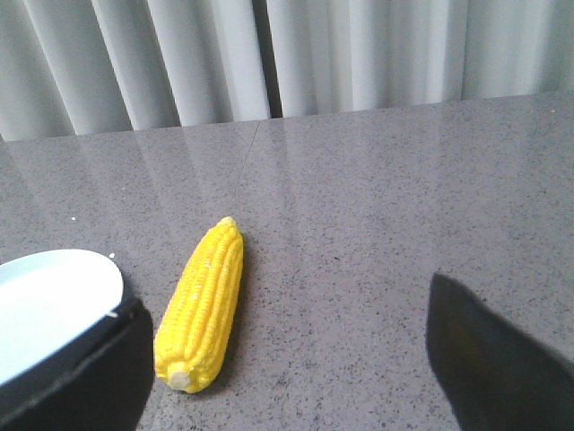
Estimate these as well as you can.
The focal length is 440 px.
Which one's nearer, the spot at x=51, y=125 or the spot at x=170, y=326?
Answer:
the spot at x=170, y=326
The spot at x=115, y=109 is how far from the camera, in inches? No need to be exact.
Answer:
30 in
How much distance separates the camera from the spot at x=450, y=53, in inches? No need to be exact.
Answer:
25 in
Depth comparison between the spot at x=561, y=299 and the spot at x=455, y=147: which is farther?
Answer:
the spot at x=455, y=147
From this vantage point, how far off is the spot at x=222, y=353, in inches? No need to be exact.
Answer:
12 in
